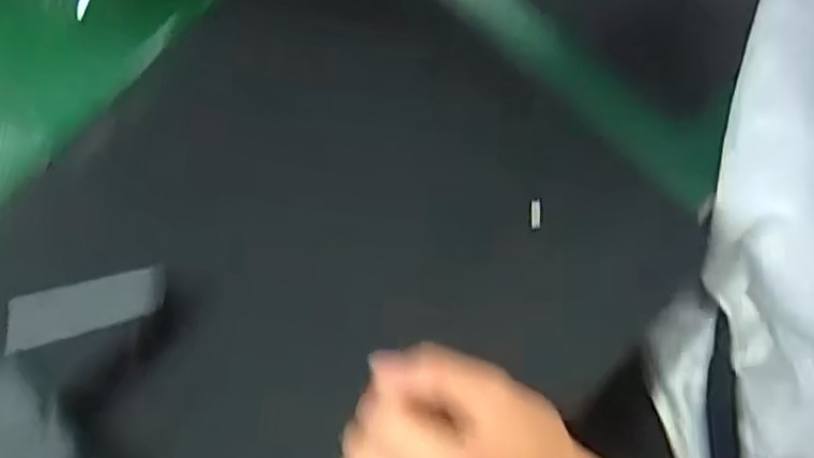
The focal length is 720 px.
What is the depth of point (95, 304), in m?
0.33
